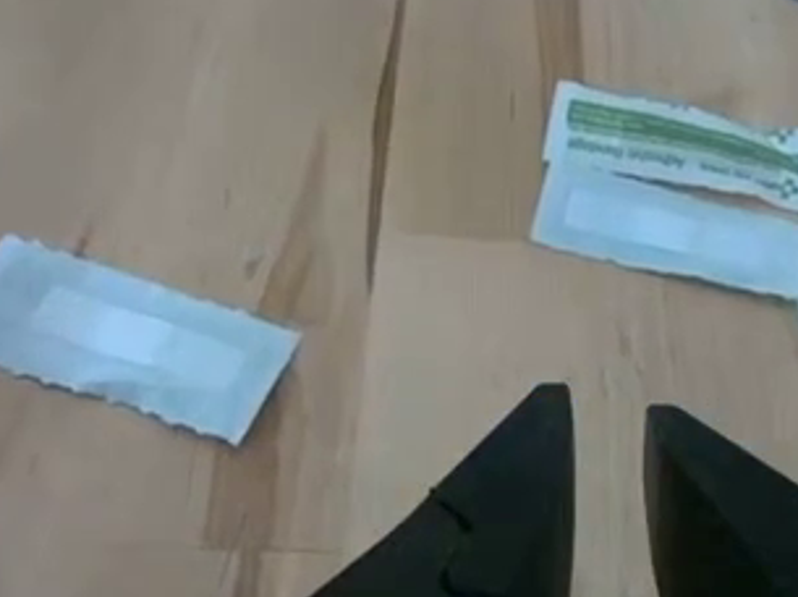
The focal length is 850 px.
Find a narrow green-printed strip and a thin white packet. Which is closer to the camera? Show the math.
Narrow green-printed strip: at (592, 116), depth ~ 19.2 cm
Thin white packet: at (82, 325), depth ~ 15.2 cm
Depths: 15.2 < 19.2
Answer: thin white packet
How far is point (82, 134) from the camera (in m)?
0.174
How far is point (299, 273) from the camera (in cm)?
16.3
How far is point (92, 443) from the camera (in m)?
0.141
